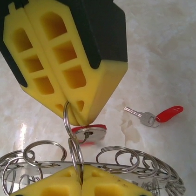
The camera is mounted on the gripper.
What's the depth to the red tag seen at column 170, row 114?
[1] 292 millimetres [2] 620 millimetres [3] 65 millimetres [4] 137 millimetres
1
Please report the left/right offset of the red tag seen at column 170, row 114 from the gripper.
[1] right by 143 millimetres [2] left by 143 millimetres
1
